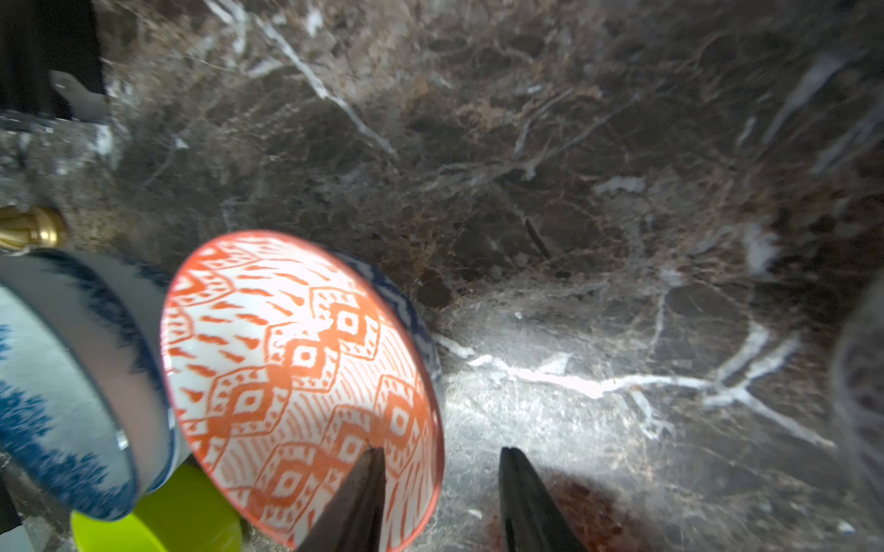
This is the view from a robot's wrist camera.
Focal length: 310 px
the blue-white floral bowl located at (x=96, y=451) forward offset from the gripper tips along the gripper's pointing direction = 4.7 centimeters
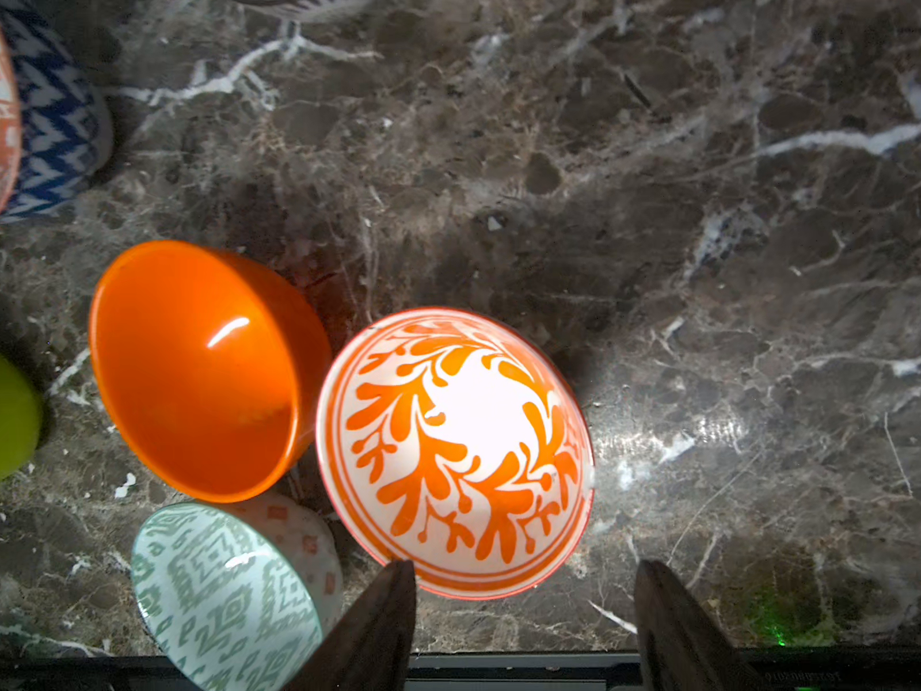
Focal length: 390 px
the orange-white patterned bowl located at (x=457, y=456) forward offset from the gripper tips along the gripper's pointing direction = 9.6 centimeters
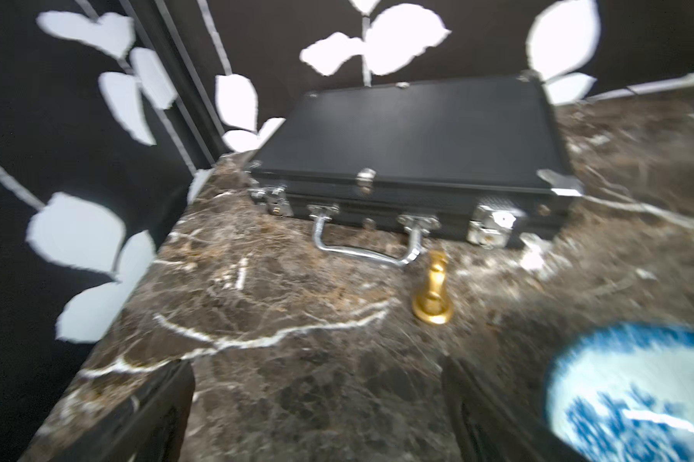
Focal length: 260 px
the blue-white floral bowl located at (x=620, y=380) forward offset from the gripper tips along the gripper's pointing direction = 2.3 centimeters
